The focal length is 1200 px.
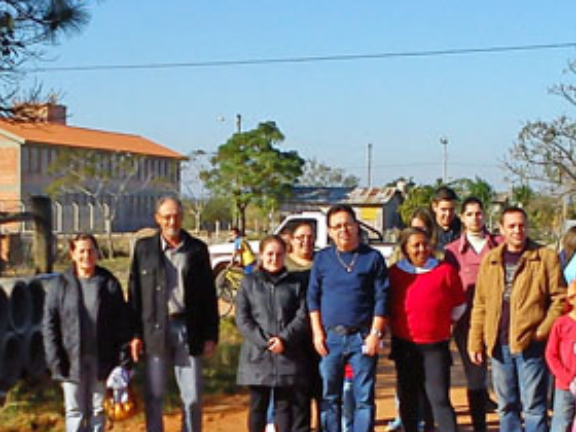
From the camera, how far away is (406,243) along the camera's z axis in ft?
25.4

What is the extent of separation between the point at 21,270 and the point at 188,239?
20.1 meters

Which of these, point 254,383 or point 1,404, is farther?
point 1,404

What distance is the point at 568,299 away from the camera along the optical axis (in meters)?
7.04

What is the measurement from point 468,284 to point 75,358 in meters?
2.70

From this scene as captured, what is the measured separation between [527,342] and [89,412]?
2.73m

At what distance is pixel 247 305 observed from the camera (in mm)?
7676

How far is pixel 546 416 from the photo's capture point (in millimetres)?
7328

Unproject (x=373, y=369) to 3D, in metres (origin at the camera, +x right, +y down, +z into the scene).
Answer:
(0.52, 0.94, 7.41)

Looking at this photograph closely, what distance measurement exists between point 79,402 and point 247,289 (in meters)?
1.28

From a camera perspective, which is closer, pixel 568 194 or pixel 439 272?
pixel 439 272

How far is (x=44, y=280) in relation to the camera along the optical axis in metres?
11.6

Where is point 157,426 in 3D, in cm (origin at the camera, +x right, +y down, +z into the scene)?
(-84, 135, 767)

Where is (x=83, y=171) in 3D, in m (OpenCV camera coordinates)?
(-6.99, -1.51, 40.76)

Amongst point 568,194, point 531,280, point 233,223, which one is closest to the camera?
point 531,280

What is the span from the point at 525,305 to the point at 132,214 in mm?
51195

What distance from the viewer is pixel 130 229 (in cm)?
5671

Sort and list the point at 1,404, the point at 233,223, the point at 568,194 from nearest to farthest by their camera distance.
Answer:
the point at 1,404 < the point at 568,194 < the point at 233,223

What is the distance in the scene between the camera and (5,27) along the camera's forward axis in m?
9.74

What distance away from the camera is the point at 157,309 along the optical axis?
24.8 ft

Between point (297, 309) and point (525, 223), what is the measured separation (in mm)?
1499

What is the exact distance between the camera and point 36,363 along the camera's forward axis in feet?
37.2
